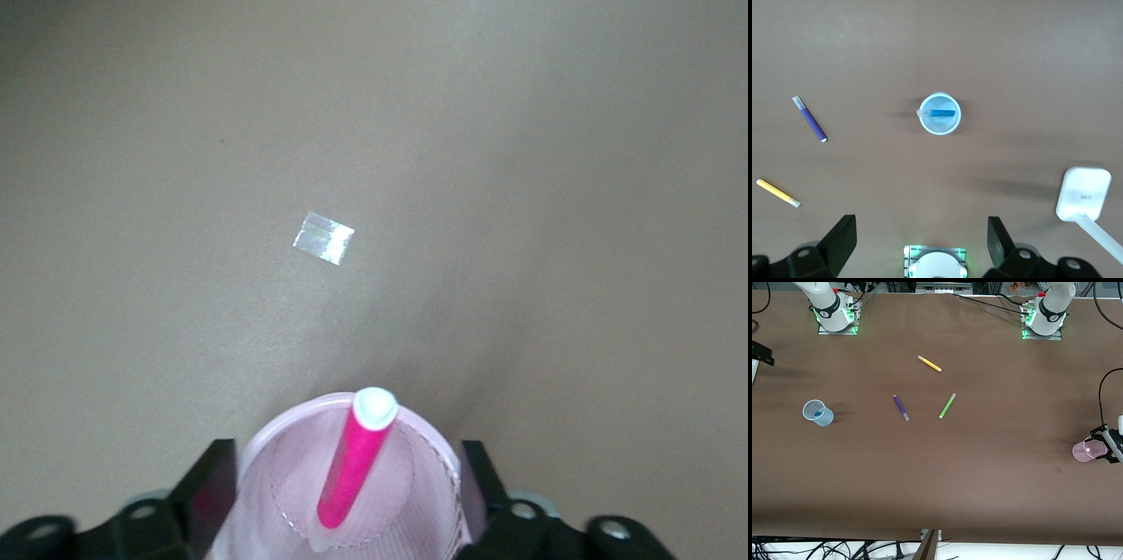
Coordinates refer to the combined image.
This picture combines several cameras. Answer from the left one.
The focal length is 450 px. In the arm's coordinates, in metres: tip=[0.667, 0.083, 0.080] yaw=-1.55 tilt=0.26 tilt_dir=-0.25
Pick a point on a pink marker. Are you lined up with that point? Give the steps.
Pink marker: pixel (349, 465)
Spot straight below the gripper: (349, 455)
Error right in the picture ≈ 0.001 m
Error up in the picture ≈ 0.000 m
Picture right, in the arm's axes = (cos(yaw), sin(yaw)) = (cos(-1.55), sin(-1.55)) = (0.021, -1.000)
Picture up, in the arm's axes = (-sin(yaw), cos(yaw)) = (1.000, 0.021)
Move = error right × picture right + error up × picture up = 0.001 × (0.021, -1.000) + 0.000 × (1.000, 0.021) = (0.000, -0.001) m
New position = tip + move = (0.667, 0.083) + (0.000, -0.001) = (0.667, 0.082) m
Length of the move = √(0.000² + (-0.001)²) = 0.001 m
Lined up (within 0.02 m)? 0.001 < 0.02, so yes
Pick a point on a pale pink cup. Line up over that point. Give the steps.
Pale pink cup: pixel (271, 473)
Spot straight below the gripper: (349, 455)
Error right in the picture ≈ -0.035 m
Error up in the picture ≈ -0.017 m
Picture right, in the arm's axes = (cos(yaw), sin(yaw)) = (cos(-1.55), sin(-1.55)) = (0.021, -1.000)
Picture up, in the arm's axes = (-sin(yaw), cos(yaw)) = (1.000, 0.021)
Move = error right × picture right + error up × picture up = -0.035 × (0.021, -1.000) + (-0.017) × (1.000, 0.021) = (-0.018, 0.035) m
New position = tip + move = (0.667, 0.083) + (-0.018, 0.035) = (0.649, 0.118) m
Length of the move = √((-0.018)² + 0.035²) = 0.039 m
Lined up before moving (within 0.02 m)? 0.039 ≥ 0.02, so no
